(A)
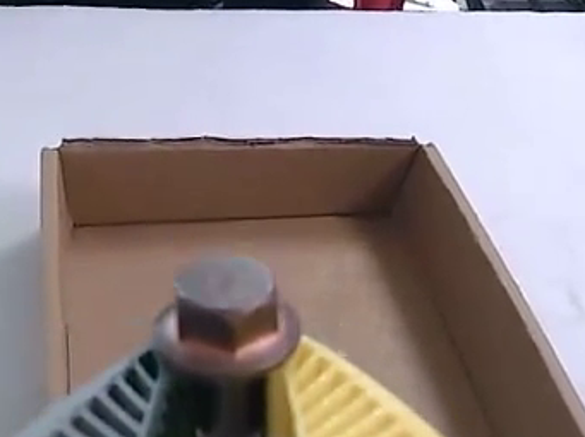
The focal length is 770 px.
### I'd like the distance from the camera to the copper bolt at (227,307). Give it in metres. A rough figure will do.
0.11

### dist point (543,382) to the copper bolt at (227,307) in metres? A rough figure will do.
0.17

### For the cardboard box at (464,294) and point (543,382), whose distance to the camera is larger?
cardboard box at (464,294)

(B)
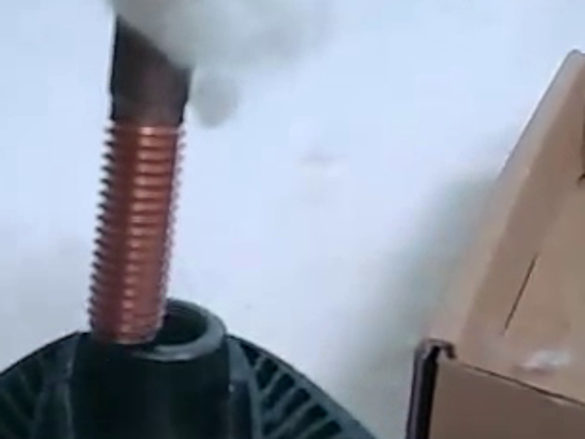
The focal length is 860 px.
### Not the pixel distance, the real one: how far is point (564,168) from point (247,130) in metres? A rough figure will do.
0.13

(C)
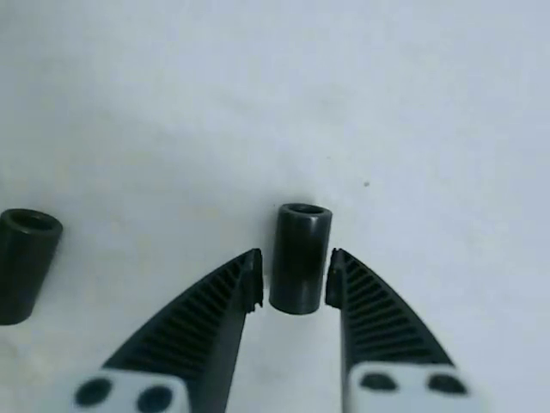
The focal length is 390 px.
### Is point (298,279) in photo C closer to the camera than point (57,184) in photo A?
Yes.

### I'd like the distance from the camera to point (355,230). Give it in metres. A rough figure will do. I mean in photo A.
0.34

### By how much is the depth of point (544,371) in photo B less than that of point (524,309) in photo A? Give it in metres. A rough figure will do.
0.05

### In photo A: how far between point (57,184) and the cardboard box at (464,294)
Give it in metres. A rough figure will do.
0.15

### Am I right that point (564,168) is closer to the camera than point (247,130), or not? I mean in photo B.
Yes.

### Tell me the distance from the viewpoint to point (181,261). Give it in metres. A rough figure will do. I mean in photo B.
0.26

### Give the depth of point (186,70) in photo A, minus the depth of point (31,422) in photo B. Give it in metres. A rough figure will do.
0.30

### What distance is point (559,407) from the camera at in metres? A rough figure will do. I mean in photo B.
0.15

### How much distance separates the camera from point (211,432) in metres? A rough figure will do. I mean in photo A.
0.12

